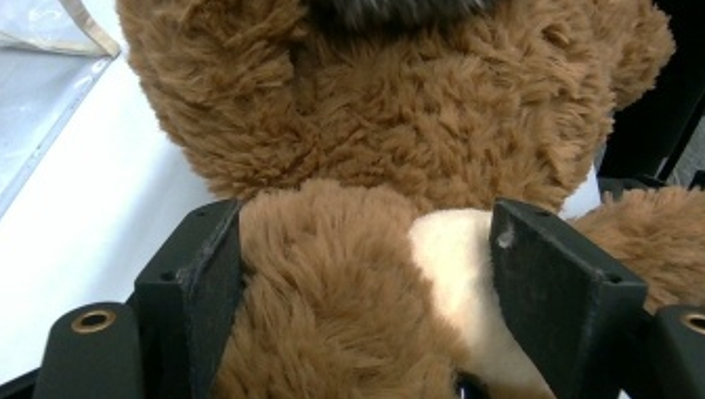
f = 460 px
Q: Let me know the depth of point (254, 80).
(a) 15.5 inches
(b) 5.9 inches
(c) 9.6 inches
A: b
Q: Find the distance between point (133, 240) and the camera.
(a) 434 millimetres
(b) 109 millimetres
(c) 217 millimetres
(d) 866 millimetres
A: c
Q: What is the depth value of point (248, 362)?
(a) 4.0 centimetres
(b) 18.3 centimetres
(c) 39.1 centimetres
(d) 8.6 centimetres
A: d
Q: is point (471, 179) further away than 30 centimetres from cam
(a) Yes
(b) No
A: b
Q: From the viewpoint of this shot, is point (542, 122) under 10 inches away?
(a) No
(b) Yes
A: b
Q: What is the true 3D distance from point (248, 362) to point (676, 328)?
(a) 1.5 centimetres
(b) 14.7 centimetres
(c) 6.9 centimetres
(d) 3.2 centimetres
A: c
